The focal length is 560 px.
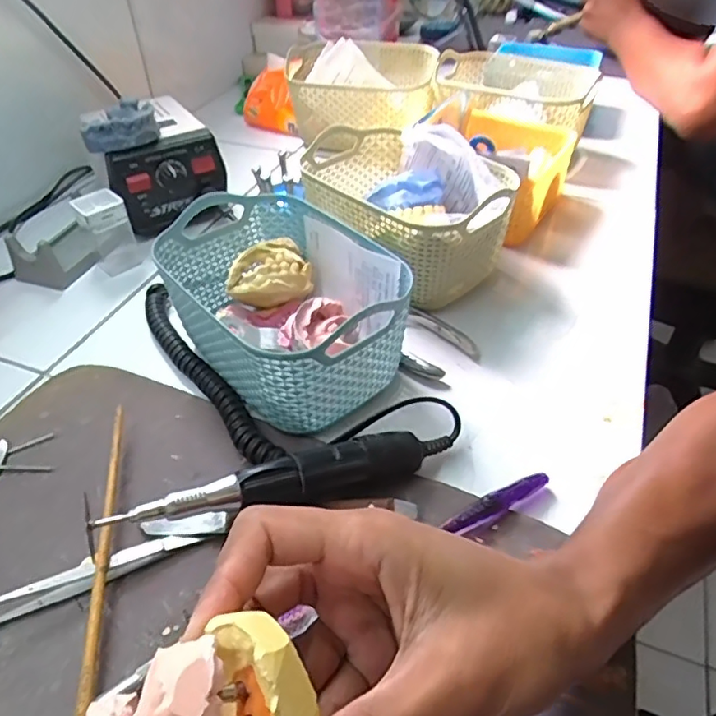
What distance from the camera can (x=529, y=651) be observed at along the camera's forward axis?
0.574ft

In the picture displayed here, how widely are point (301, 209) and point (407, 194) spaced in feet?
0.289

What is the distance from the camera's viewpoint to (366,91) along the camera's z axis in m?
0.594

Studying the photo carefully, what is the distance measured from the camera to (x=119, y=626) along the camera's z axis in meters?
0.273

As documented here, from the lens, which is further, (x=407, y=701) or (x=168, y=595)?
(x=168, y=595)

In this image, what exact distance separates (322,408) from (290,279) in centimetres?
10.8

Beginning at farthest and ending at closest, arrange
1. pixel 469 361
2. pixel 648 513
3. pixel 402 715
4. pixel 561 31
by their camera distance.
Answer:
pixel 561 31, pixel 469 361, pixel 648 513, pixel 402 715

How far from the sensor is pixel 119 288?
47.0 cm

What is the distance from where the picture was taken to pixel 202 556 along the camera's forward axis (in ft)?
0.979

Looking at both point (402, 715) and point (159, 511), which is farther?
point (159, 511)

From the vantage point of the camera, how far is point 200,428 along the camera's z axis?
36.3 centimetres

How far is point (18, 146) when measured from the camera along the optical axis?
23.69 inches

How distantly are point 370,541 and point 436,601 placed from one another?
0.028 m

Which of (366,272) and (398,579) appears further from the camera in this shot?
(366,272)

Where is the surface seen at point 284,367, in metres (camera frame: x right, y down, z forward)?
(-0.040, 0.005, 0.305)

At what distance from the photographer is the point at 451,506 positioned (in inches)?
12.60

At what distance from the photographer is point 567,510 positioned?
32.5 centimetres

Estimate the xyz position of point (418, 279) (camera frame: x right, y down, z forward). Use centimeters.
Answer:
(4.5, -5.8, 41.9)

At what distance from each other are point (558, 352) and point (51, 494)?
348 mm

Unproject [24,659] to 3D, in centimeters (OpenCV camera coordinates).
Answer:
(-15.7, 14.2, 26.4)

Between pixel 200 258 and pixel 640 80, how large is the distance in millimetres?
696

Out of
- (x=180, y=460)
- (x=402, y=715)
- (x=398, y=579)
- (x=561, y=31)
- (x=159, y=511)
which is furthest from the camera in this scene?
(x=561, y=31)

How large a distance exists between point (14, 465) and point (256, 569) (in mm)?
242
